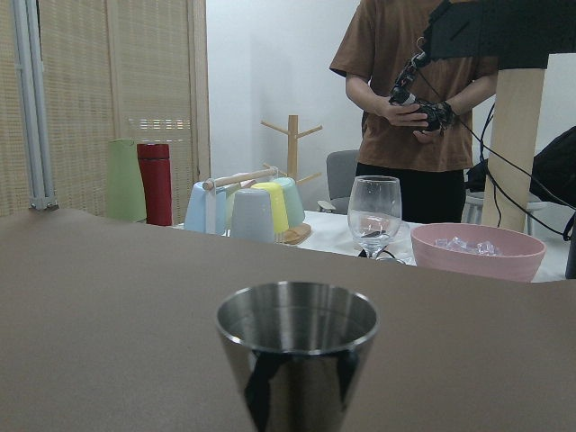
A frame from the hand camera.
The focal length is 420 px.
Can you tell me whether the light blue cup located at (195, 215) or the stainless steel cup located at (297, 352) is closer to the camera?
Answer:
The stainless steel cup
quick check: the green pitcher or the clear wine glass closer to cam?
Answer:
The clear wine glass
